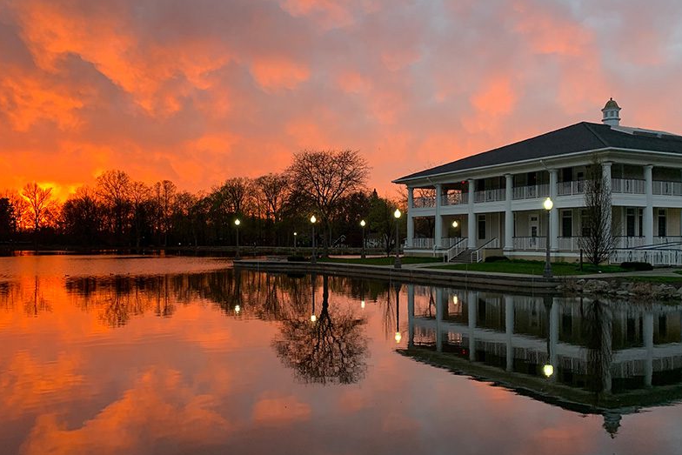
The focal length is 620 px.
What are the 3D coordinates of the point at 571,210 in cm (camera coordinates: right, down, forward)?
(1452, -105, 3903)

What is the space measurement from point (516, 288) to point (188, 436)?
2253cm

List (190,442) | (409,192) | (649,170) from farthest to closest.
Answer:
1. (409,192)
2. (649,170)
3. (190,442)

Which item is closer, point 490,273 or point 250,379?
point 250,379

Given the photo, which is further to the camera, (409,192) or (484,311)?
(409,192)

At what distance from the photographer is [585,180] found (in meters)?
35.8

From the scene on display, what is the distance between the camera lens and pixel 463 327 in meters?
17.3

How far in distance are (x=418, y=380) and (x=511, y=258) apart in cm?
3111

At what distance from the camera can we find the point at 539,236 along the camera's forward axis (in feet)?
134

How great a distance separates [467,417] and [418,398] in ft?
4.00

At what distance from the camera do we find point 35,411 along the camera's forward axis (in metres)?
8.97

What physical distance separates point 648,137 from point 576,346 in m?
32.5

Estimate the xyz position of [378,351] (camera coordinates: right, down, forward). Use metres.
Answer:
(0.85, 2.78, 13.91)

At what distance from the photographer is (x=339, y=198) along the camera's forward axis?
196 ft

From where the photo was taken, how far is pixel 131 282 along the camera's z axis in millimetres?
33857

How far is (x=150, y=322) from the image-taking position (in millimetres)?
18246

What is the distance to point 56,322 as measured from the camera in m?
18.4

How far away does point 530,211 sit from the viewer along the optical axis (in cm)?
4223

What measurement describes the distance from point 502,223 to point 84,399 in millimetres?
38608

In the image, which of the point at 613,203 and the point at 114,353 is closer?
the point at 114,353

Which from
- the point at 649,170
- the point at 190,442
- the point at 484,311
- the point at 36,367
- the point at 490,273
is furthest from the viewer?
the point at 649,170

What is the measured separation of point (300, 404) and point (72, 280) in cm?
3029

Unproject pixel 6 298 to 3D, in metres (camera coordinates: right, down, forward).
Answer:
(-13.72, 2.93, 25.16)
